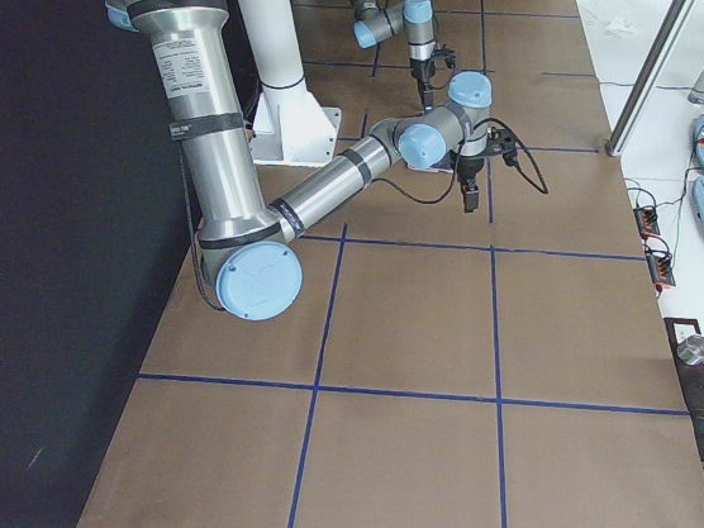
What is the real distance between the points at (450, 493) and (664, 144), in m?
1.384
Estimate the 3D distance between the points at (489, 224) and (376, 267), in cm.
33.9
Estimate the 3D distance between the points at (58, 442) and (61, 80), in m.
0.705
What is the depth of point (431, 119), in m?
0.810
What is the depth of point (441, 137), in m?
0.798
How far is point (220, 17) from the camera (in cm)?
58.1
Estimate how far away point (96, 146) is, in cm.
95.4
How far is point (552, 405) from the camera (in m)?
1.001
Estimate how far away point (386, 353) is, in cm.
106.8
